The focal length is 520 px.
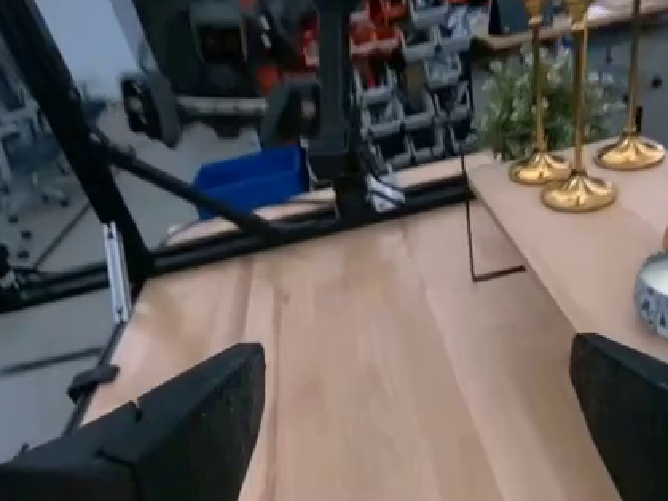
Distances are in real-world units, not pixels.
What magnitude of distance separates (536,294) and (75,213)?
13.221 ft

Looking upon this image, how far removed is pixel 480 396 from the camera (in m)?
0.483

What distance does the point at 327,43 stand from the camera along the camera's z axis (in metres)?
0.721

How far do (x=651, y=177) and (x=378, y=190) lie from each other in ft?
1.438

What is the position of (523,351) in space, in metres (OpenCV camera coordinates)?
(0.198, 0.105, 0.519)

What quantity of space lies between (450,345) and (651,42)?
476.7 cm

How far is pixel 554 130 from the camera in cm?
63.6

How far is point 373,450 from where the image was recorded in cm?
46.4

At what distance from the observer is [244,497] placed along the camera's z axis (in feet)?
1.502

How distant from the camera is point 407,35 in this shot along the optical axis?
2.267 meters

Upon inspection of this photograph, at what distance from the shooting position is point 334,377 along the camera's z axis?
560mm

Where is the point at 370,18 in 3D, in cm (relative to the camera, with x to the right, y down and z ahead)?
(16.4, -100.6, 225.0)

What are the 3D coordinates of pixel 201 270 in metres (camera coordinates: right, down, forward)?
(-0.213, 0.033, 0.851)

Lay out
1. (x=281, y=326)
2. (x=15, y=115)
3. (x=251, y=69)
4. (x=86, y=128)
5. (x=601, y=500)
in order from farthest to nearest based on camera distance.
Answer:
1. (x=15, y=115)
2. (x=86, y=128)
3. (x=281, y=326)
4. (x=251, y=69)
5. (x=601, y=500)

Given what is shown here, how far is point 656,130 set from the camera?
2898 mm

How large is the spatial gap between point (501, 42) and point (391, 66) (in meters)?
0.494

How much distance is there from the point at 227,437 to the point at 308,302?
61.5 centimetres

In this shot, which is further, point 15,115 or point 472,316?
point 15,115

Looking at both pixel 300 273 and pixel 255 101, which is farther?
pixel 300 273

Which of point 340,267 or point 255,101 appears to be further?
point 340,267

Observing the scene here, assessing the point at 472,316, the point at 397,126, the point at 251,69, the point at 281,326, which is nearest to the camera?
the point at 251,69

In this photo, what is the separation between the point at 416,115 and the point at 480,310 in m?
1.954

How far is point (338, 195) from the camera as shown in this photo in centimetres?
83.9
